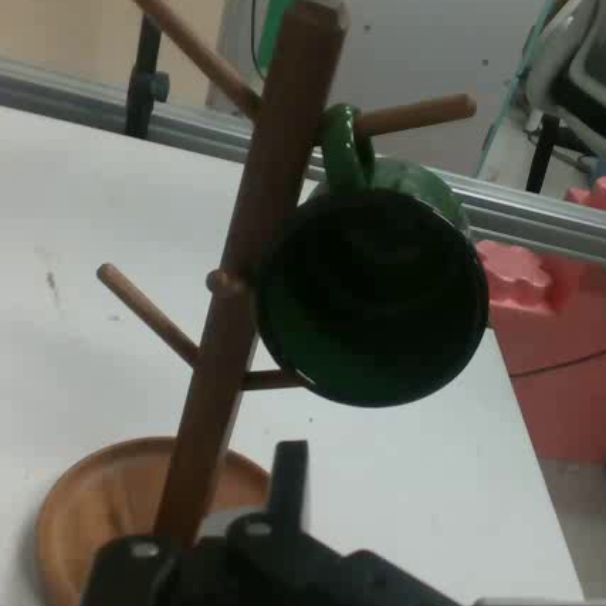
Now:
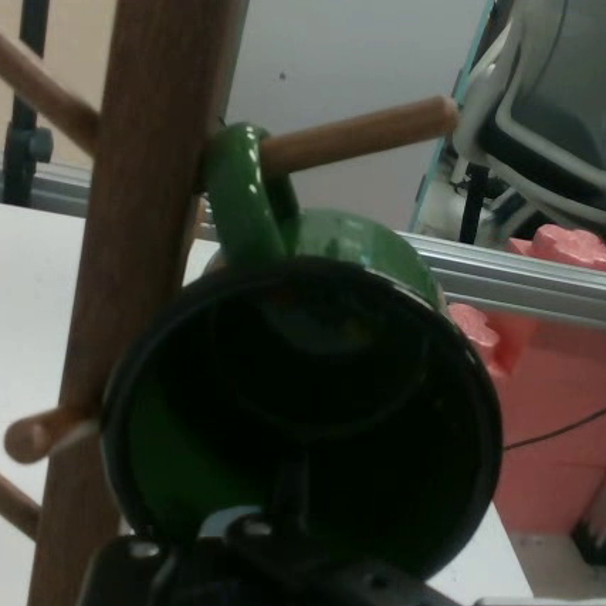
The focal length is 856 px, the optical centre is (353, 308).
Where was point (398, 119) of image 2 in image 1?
[437, 109]
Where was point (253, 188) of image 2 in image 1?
[348, 144]
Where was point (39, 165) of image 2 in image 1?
[155, 104]
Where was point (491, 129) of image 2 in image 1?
[564, 82]
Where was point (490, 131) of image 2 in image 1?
[562, 83]
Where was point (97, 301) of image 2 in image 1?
[248, 210]
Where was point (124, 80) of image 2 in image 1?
[277, 80]
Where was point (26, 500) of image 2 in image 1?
[186, 339]
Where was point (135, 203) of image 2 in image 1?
[277, 152]
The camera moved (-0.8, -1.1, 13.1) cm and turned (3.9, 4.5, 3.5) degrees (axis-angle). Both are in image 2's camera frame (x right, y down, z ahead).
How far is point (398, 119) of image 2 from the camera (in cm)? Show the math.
In image 1: (437, 109)
Lens distortion: small
Without the rotation = (437, 109) rotated by (-3.9, -4.5, -3.5) degrees = (359, 168)
Disparity in y = 168 − 119 = 49 px
Pixels from centre = 168 − 308 = -140 px
Depth = (focal length × move down − pixels from centre × move ahead) ÷ disparity = (856 × (-1.1) − (-140) × 13.1) ÷ 49 = (-941.6 − (-1834)) ÷ 49 = 892.4 ÷ 49 = 18.2 cm
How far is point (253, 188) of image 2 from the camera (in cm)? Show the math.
In image 1: (348, 144)
Lens distortion: small
Without the rotation = (348, 144) rotated by (-3.9, -4.5, -3.5) degrees = (273, 206)
Disparity in x = 273 − 253 = 20 px
Pixels from centre = 273 − 353 = -80 px
Depth = (focal length × move right − pixels from centre × move ahead) ÷ disparity = (856 × (-0.8) − (-80) × 13.1) ÷ 20 = (-684.8 − (-1048)) ÷ 20 = 363.2 ÷ 20 = 18.2 cm
